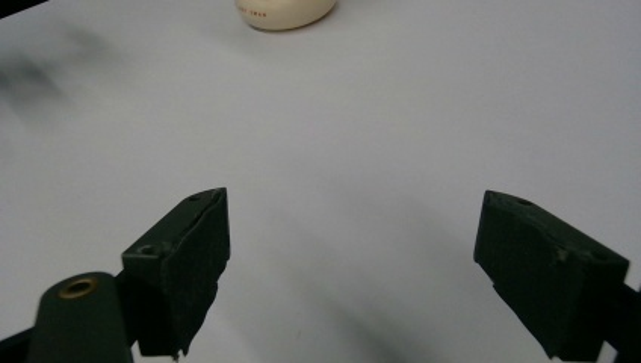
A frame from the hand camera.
Point (x=136, y=32) is at a depth of 36.6 centimeters.
Point (x=613, y=102) is at a depth of 19.8 centimeters.
From the camera's viewpoint, the closer of point (x=168, y=307) and point (x=61, y=177) is point (x=168, y=307).
Of point (x=15, y=102) and point (x=487, y=322), the one farther from the camera is point (x=15, y=102).
A straight line from point (x=168, y=307) to point (x=136, y=32) would be 39.8 centimeters long.
The distance from the camera to point (x=236, y=182) is 20.4 centimeters.
Between point (x=236, y=182) and point (x=15, y=102), the distance is 26.7 centimeters.
